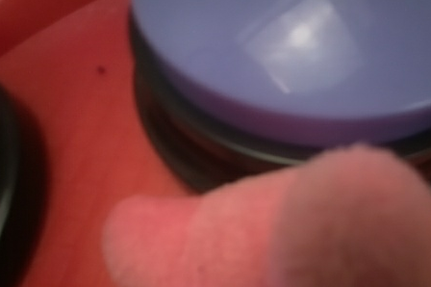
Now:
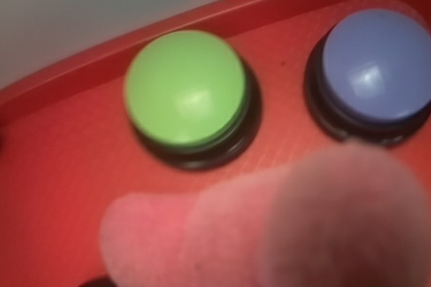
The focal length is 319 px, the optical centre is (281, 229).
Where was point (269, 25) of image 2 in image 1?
[61, 8]
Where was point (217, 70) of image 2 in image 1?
out of view
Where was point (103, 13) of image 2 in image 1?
out of view
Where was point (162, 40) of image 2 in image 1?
out of view
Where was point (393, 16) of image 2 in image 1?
out of view
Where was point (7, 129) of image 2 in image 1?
out of view
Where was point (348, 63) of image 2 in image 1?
out of view
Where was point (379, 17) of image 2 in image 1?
out of view
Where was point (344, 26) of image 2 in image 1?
out of view
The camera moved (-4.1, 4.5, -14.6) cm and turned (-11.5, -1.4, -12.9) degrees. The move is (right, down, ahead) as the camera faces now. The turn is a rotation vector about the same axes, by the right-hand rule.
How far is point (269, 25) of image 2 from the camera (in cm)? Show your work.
In image 1: (61, 8)
Lens distortion: too large to triangulate
Estimated depth ≈ 22.2 cm
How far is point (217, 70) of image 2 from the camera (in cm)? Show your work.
In image 1: out of view, so can't triangulate
Estimated depth ≈ 18.5 cm
